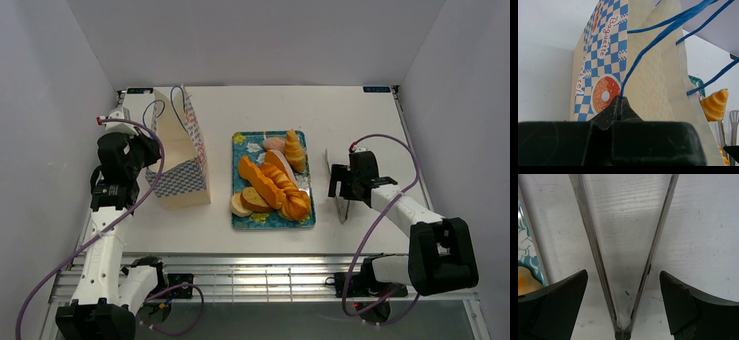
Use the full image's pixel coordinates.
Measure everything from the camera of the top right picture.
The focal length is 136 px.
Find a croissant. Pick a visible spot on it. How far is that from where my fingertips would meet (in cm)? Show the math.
Where the fingertips would meet: at (621, 99), depth ≈ 14.9 cm
Croissant: at (714, 104), depth ≈ 43.3 cm
Ahead = object depth − fingertip depth = 43.3 − 14.9 = 28.4 cm
Right of the fingertips ≈ 29.1 cm
Down from the fingertips ≈ 4.8 cm
Straight-line distance = √(ahead² + right² + down²) = √(28.4² + 29.1² + 4.8²) = 40.9 cm
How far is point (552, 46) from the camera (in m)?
0.378
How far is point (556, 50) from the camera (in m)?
0.380
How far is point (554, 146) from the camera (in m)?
0.030
